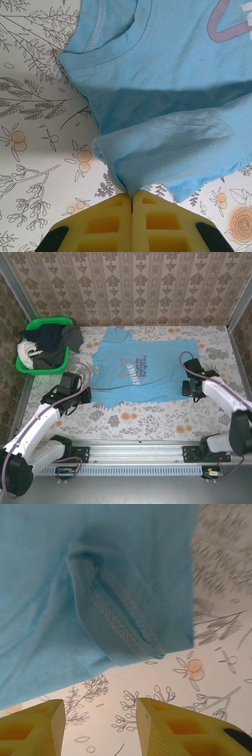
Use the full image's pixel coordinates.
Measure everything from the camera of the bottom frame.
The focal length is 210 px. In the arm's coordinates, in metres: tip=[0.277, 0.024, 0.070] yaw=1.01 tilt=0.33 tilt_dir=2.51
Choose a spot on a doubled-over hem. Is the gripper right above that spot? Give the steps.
Doubled-over hem: pixel (118, 617)
Going straight down, the gripper lands at: (98, 670)
Gap right in the image ~ 0.014 m
Gap up in the image ~ 0.038 m
Image right, in the arm's axes = (cos(yaw), sin(yaw)) = (cos(1.01), sin(1.01)) = (0.532, 0.847)
Image up, in the arm's axes = (-sin(yaw), cos(yaw)) = (-0.847, 0.532)
Move = gap right * image right + gap up * image up = 0.014 * (0.532, 0.847) + 0.038 * (-0.847, 0.532) = (-0.025, 0.032) m
New position = tip + move = (0.277, 0.024) + (-0.025, 0.032) = (0.252, 0.056) m
Length of the move = sqrt((-0.025)**2 + 0.032**2) = 0.041 m
Lined up (within 0.02 m)? 0.041 >= 0.02, so no
